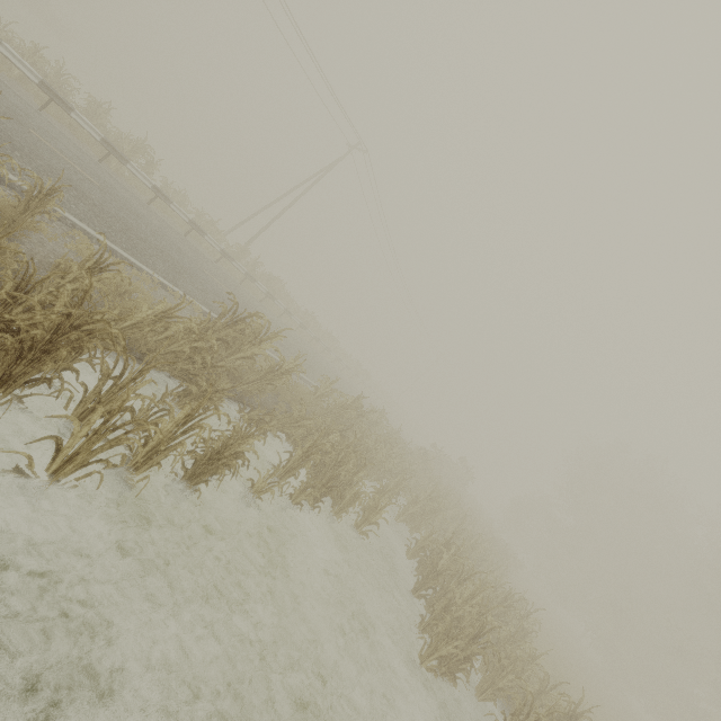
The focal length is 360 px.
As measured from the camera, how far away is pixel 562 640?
24.5 m

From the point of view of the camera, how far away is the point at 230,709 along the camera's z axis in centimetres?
404

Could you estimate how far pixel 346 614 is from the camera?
7008mm

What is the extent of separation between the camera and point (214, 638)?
4504 millimetres

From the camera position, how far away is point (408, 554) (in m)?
11.1

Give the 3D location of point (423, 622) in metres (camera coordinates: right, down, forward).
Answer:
(1.41, 5.90, 8.12)

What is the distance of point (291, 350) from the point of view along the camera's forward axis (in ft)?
57.3

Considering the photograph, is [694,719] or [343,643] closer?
[343,643]

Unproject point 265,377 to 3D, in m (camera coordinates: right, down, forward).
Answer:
(-2.31, 0.42, 8.74)

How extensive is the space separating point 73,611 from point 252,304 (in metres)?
15.3

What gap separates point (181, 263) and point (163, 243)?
78 centimetres

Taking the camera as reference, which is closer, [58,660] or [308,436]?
[58,660]

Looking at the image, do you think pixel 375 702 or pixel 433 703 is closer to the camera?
pixel 375 702

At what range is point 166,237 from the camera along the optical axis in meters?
12.7

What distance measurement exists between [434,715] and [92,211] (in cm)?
1297

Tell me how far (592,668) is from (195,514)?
34391mm

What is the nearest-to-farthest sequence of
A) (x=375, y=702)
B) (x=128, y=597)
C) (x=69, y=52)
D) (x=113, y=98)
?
(x=128, y=597) < (x=375, y=702) < (x=69, y=52) < (x=113, y=98)

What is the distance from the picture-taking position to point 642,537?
106 ft

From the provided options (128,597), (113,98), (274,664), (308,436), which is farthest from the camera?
(113,98)

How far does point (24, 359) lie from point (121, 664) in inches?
125

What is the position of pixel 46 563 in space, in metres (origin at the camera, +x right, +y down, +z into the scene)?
(-3.11, 2.02, 3.58)

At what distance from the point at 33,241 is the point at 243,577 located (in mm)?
6464
